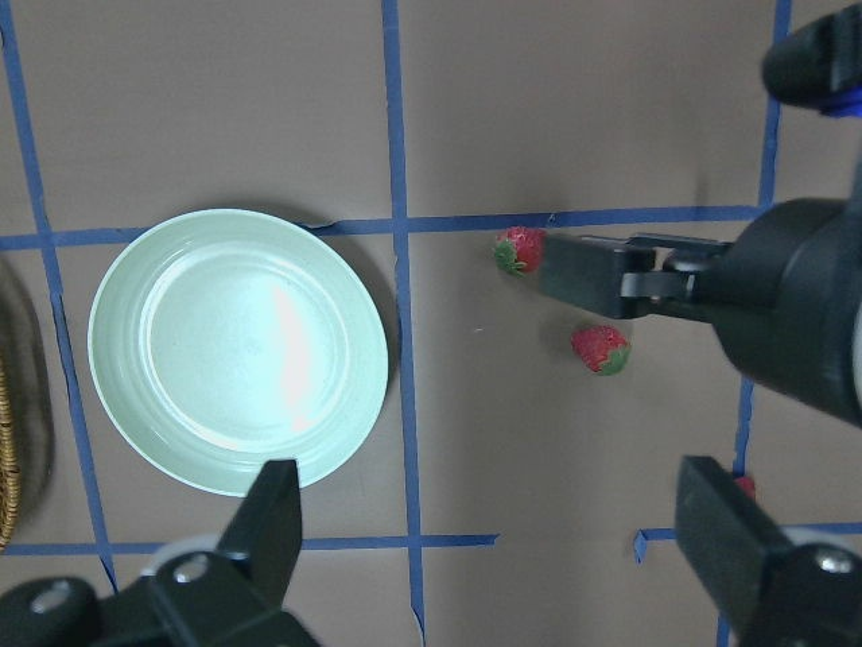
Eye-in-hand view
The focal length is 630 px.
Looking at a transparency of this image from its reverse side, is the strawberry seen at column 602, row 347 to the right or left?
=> Left.
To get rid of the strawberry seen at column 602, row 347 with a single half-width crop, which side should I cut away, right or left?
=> Right.
